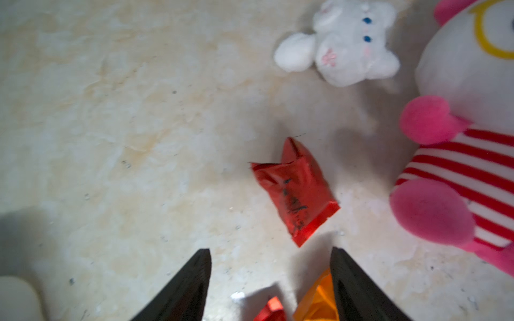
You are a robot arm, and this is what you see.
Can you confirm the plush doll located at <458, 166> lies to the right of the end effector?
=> Yes.
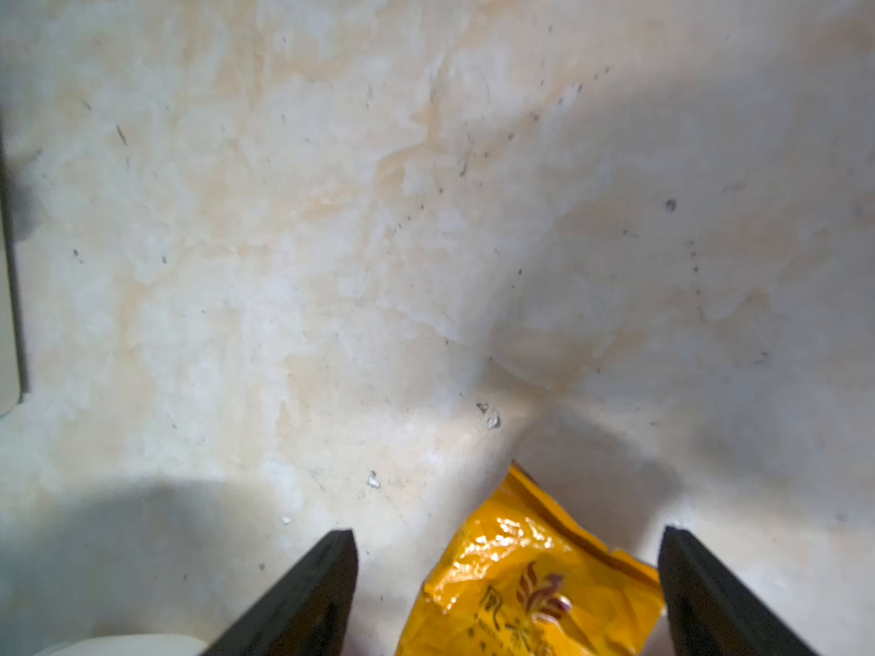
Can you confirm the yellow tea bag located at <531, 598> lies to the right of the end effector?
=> Yes.
